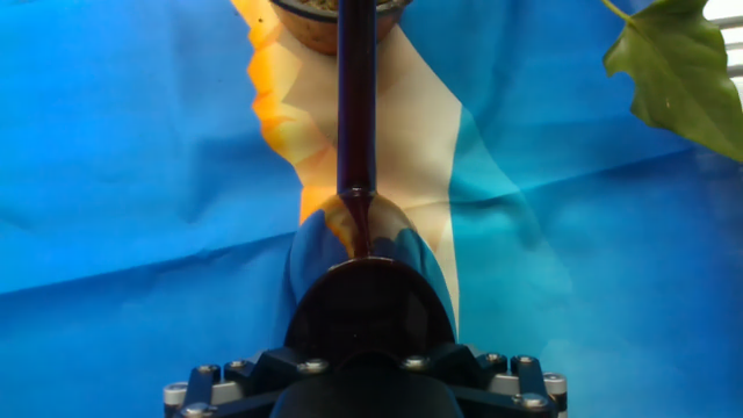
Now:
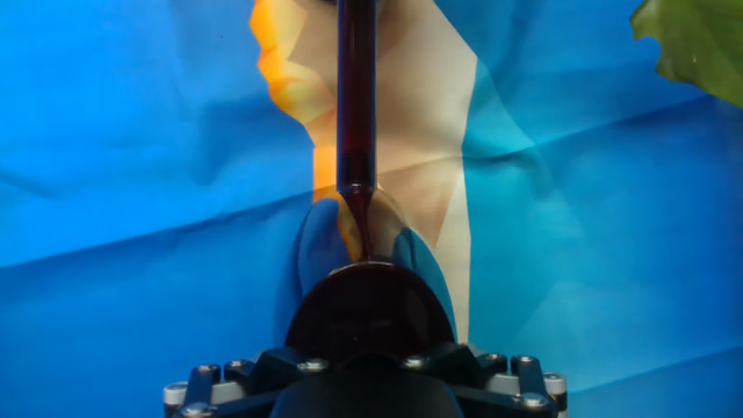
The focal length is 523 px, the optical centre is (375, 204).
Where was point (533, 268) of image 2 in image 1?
[524, 322]
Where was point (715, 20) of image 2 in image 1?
[683, 65]
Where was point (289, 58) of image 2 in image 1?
[283, 100]
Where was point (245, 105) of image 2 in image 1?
[237, 143]
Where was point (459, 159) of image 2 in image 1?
[446, 204]
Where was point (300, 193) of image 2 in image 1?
[285, 232]
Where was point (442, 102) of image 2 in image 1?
[429, 145]
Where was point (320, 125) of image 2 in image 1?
[310, 166]
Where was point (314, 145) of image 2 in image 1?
[302, 186]
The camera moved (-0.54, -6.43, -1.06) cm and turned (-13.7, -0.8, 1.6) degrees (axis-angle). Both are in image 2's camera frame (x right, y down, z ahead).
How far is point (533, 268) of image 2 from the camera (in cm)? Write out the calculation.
In image 1: (524, 322)
Lens distortion: small
With the camera's turn undone = (524, 322) rotated by (13.7, 0.8, -1.6) degrees = (530, 191)
Parallax in y = 191 - 268 = -77 px
Pixels from centre = 191 - 204 = -13 px
Depth = (focal length * move down - pixels from centre * move ahead) / parallax = (523 * (-6.43) - (-13) * (-1.06)) / (-77) = (-3362.89 - 13.78) / (-77) = -3376.67 / (-77) = 43.9 cm
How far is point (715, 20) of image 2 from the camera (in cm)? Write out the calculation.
In image 1: (683, 65)
Lens distortion: small
With the camera's turn undone = (683, 65) rotated by (13.7, 0.8, -1.6) degrees = (719, -93)
Parallax in y = -93 - 20 = -113 px
Pixels from centre = -93 - 204 = -297 px
Depth = (focal length * move down - pixels from centre * move ahead) / parallax = (523 * (-6.43) - (-297) * (-1.06)) / (-113) = (-3362.89 - 314.82) / (-113) = -3677.71 / (-113) = 32.5 cm
